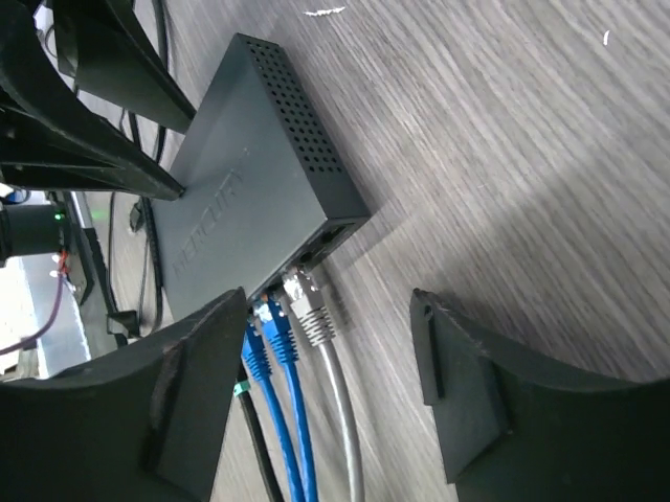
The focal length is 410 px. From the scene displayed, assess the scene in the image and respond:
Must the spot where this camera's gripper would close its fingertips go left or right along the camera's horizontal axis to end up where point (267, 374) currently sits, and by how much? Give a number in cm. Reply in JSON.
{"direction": "left", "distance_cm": 3.3}

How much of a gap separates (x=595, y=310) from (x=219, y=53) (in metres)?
0.23

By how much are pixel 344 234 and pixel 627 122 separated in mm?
102

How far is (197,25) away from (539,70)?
0.701 feet

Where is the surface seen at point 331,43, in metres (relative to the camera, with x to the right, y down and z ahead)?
(-0.002, -0.087, 0.172)

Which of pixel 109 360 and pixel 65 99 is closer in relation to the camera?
pixel 109 360

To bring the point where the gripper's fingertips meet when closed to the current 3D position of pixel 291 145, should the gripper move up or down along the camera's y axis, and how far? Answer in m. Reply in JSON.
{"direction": "up", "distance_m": 0.059}

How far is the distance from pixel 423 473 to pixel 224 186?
153 millimetres

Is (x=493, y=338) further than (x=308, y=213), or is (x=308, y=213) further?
(x=308, y=213)

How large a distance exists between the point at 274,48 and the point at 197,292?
0.13 meters

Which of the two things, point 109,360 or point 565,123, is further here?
point 565,123

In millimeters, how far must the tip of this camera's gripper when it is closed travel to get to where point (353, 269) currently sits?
31

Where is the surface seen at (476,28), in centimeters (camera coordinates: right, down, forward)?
(4.4, -7.0, 12.8)

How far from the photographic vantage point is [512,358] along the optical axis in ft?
0.27

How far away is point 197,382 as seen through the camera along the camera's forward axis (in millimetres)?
98

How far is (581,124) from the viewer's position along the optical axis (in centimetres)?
11.0

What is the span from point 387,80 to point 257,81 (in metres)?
0.06

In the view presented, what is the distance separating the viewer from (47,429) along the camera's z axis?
0.05 m

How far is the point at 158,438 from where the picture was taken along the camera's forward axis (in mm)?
77

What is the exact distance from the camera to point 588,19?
10.6cm

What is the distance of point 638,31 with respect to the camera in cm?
9.9

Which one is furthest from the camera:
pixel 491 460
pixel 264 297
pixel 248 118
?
pixel 264 297

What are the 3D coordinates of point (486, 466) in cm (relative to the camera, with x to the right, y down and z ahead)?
(3.0, 4.3, 8.0)

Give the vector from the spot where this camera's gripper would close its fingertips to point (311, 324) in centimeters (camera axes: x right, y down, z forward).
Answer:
(-0.8, 1.4, 2.7)

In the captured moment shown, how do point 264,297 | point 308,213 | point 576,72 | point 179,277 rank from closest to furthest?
point 576,72 < point 308,213 < point 264,297 < point 179,277

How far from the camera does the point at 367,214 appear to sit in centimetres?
16.5

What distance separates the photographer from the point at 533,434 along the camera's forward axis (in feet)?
0.20
